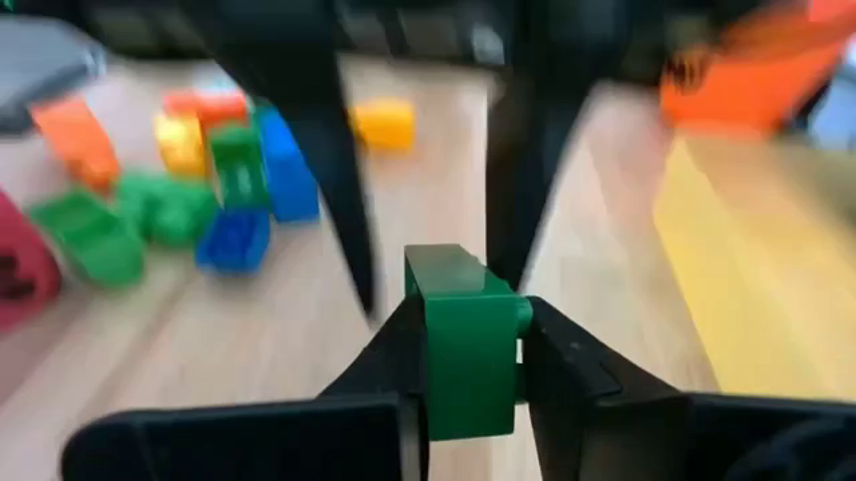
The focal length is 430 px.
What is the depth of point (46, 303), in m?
0.239
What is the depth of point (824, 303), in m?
0.282
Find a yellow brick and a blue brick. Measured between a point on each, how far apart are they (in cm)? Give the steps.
Yellow brick: pixel (177, 128), depth ≈ 32.4 cm
Blue brick: pixel (236, 239), depth ≈ 25.9 cm
Offset across the image ≈ 11.3 cm
Depth offset = 32.4 − 25.9 = 6.5 cm
Distance = √(offset across the image² + depth offset²) = √(11.3² + 6.5²) = 13.0 cm
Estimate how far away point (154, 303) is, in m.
0.245
